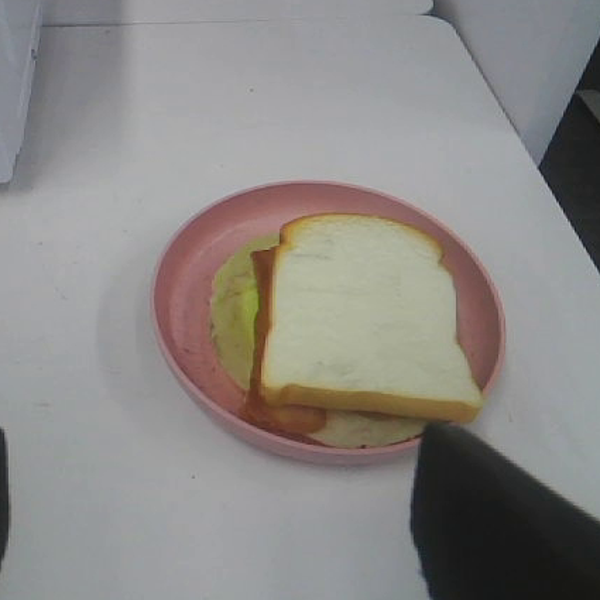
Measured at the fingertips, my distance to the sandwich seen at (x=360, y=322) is 273 mm.
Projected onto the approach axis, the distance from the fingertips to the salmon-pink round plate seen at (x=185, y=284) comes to 325 mm.
